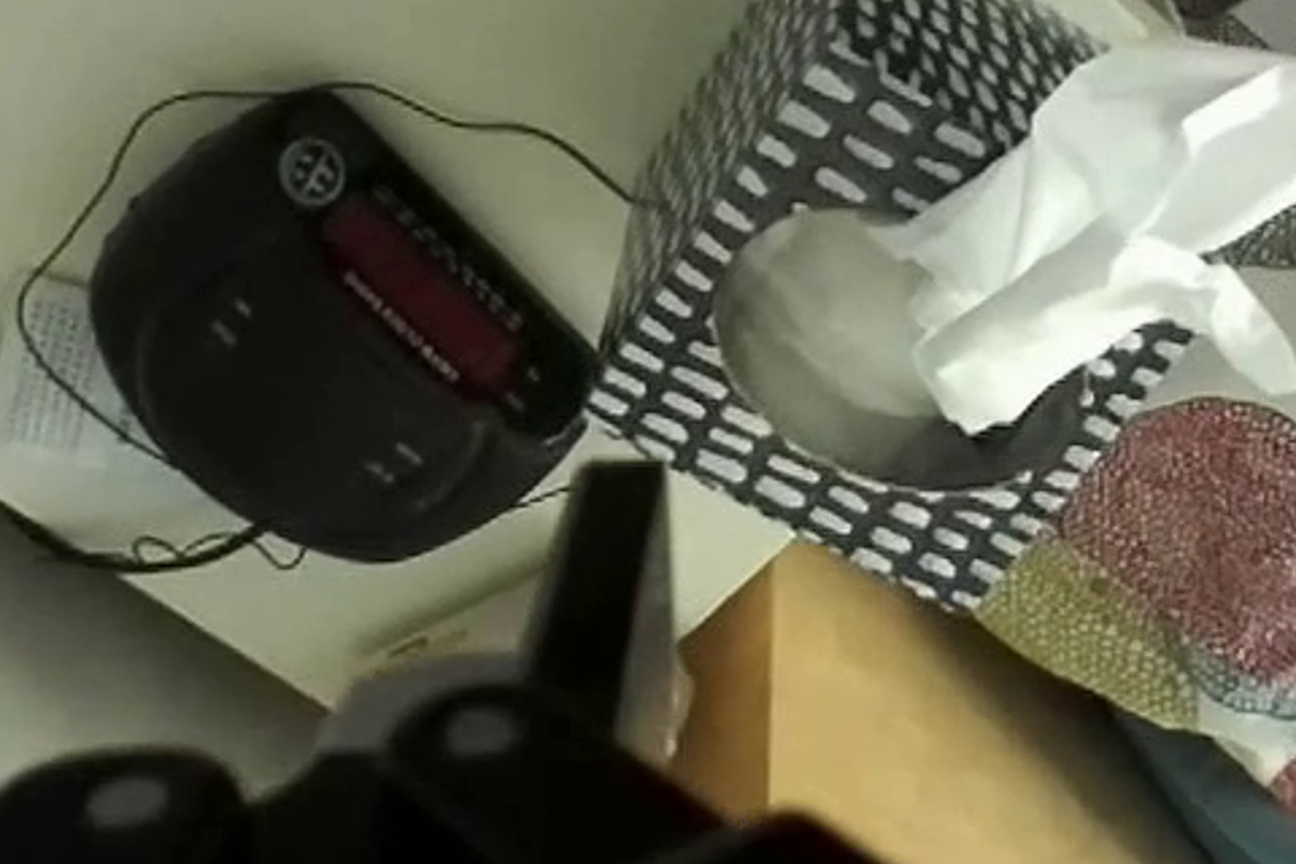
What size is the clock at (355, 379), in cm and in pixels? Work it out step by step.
Actual size ≈ 13.6 cm
Edge pixels: (155, 179), (495, 519)
Size in pixels = √((495 − 155)² + (519 − 179)²) = 481 px
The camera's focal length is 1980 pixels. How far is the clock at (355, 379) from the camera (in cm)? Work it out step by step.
Distance from the camera = focal length × actual size ÷ size in pixels = 1980 × 13.6 ÷ 481 = 56.0 cm
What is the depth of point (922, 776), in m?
0.693
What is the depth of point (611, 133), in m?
0.573
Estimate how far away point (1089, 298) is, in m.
0.375
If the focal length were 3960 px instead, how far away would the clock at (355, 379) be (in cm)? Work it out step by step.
Distance from the camera = focal length × actual size ÷ size in pixels = 3960 × 13.6 ÷ 481 = 112.0 cm
